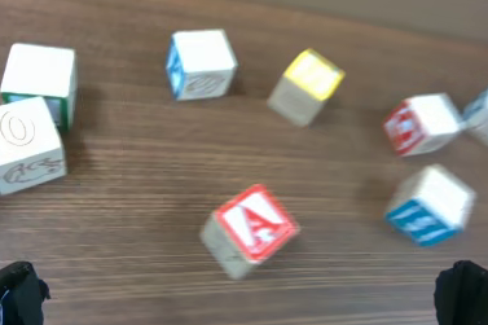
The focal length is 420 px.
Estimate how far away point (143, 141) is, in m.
0.24
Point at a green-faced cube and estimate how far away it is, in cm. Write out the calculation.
Position in the image: (20, 141)
Edges: (7, 104), (34, 184)
Span in the image = sqrt((34 - 7)^2 + (184 - 104)^2) = 84 px
Physical span: about 3.9 cm
Depth = focal length * physical span / span in the image = 420 * 3.9 / 84 = 19.5 cm
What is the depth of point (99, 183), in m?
0.21
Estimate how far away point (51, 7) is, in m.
0.27
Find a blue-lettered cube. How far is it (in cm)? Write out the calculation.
Position in the image: (429, 211)
Edges: (410, 235), (454, 176)
Span in the image = sqrt((454 - 410)^2 + (235 - 176)^2) = 74 px
Physical span: about 4.3 cm
Depth = focal length * physical span / span in the image = 420 * 4.3 / 74 = 24.4 cm
